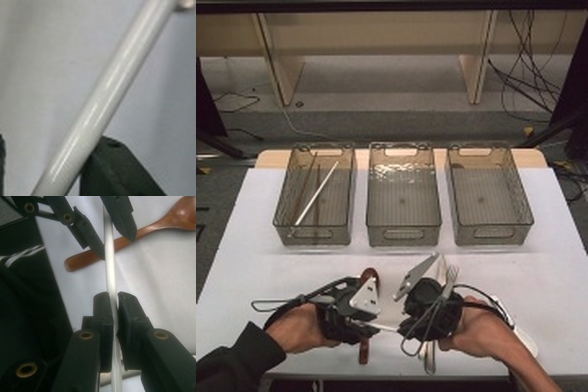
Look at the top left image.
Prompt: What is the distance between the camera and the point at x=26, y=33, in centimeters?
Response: 16.4 centimeters

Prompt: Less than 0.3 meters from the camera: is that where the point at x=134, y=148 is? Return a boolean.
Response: true

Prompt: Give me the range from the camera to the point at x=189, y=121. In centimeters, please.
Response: 16.4 centimeters

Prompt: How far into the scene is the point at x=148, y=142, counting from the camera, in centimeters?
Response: 15.9 centimeters

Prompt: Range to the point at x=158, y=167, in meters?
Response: 0.157 meters

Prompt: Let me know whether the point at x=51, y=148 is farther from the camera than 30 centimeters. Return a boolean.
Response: false

